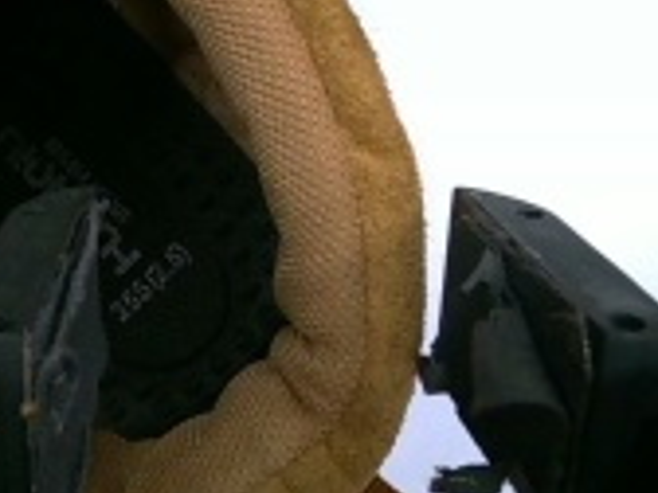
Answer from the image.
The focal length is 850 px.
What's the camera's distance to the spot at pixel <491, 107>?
Depth: 249 millimetres.
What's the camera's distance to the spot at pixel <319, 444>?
Depth: 104 millimetres.
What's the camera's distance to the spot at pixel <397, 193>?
Depth: 102 millimetres.
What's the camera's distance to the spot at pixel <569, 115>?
Depth: 253 millimetres.
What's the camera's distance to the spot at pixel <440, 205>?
Depth: 248 millimetres.
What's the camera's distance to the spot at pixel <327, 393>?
Depth: 104 millimetres.
